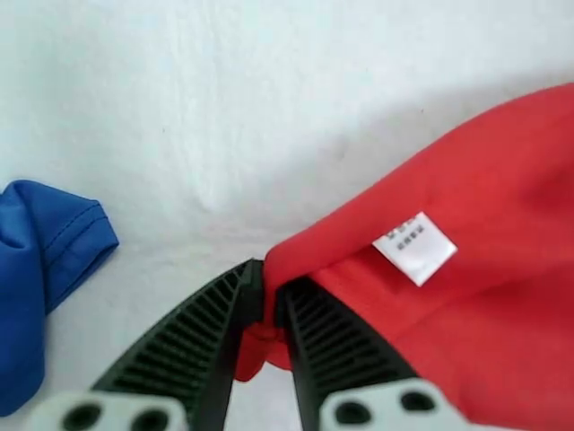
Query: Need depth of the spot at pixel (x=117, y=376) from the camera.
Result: approximately 84 millimeters
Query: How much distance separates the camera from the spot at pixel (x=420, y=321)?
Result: approximately 138 millimeters
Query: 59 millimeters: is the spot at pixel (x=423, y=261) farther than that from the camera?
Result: yes
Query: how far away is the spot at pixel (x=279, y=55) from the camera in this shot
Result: approximately 149 millimeters
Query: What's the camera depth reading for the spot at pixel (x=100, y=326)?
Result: approximately 164 millimeters
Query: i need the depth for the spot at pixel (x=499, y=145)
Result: approximately 124 millimeters
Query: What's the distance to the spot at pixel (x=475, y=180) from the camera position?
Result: approximately 126 millimeters
